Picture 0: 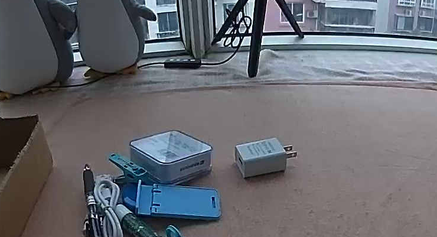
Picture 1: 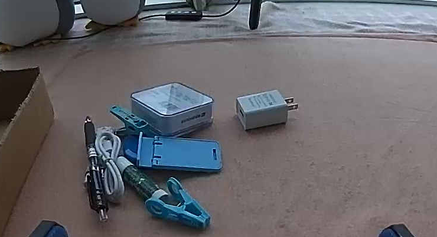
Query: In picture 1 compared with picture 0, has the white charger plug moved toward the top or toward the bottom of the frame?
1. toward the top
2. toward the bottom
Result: 1
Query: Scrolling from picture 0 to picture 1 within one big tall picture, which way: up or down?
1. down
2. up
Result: 1
